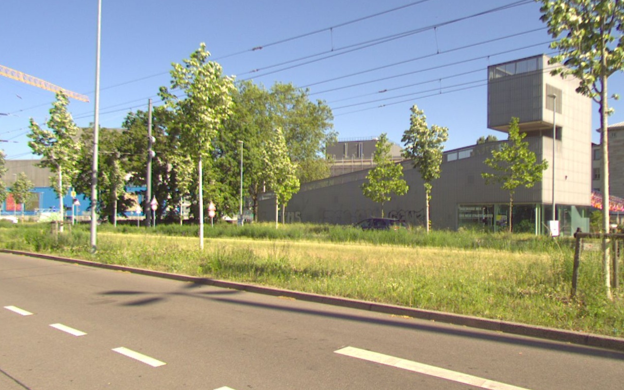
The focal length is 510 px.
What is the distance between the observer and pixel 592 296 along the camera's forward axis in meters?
6.76

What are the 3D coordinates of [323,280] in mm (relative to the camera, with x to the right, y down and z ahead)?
(253, 1690, 10284)

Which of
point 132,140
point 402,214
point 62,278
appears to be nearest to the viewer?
point 62,278

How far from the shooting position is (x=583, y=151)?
4143 centimetres

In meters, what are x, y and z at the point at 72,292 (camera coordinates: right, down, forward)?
(-4.57, 1.83, 10.27)

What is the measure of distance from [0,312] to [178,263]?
427 centimetres

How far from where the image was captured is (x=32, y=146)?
20.7 meters

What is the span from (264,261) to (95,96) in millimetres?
7344

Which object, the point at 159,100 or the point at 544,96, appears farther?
the point at 544,96

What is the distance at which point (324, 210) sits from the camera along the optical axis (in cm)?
5482

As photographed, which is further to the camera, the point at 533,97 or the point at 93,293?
the point at 533,97

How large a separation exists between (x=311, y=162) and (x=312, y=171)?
4.61 ft

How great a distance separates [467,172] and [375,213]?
10980 millimetres

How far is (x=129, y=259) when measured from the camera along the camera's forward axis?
1515 cm

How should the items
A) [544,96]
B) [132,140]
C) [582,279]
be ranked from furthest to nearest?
[132,140] > [544,96] > [582,279]

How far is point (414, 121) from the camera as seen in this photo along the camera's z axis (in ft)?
69.5

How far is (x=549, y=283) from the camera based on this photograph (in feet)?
28.5

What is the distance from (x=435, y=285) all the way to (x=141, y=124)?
2759 inches

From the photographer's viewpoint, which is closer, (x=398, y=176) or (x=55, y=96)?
(x=55, y=96)

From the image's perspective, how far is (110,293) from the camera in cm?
995

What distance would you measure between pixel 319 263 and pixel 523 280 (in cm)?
519

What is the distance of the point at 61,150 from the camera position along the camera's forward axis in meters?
21.1

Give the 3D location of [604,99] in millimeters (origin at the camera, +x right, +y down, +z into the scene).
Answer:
(4114, -1310, 6838)
